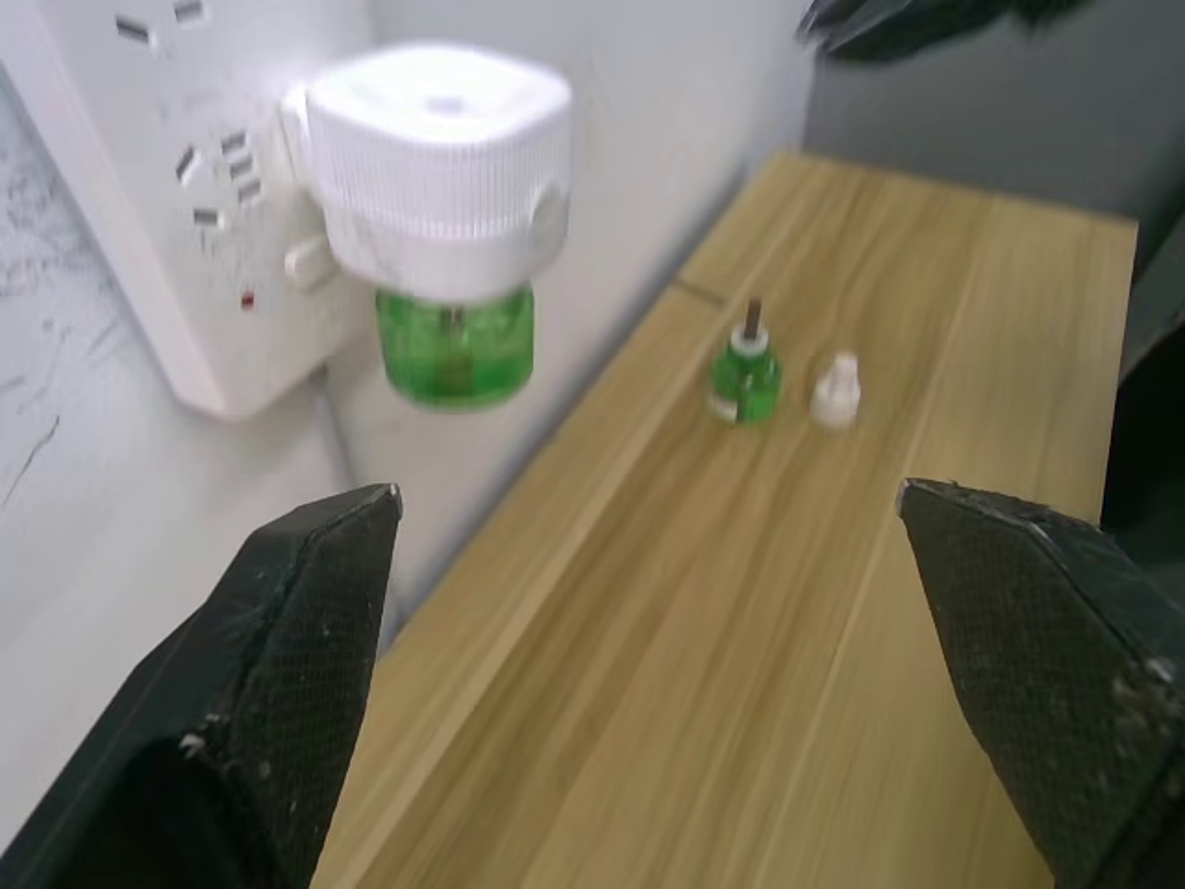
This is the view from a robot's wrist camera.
Question: Measured horizontally, which is nearer the left border of the photo: the white cap near (837, 389) or the green bottle near (450, 356)?
Answer: The green bottle.

Question: Does nudging the green bottle near (450, 356) toward the right edge of the picture mean closing in on the white cap near (837, 389) sideways?
Answer: Yes.

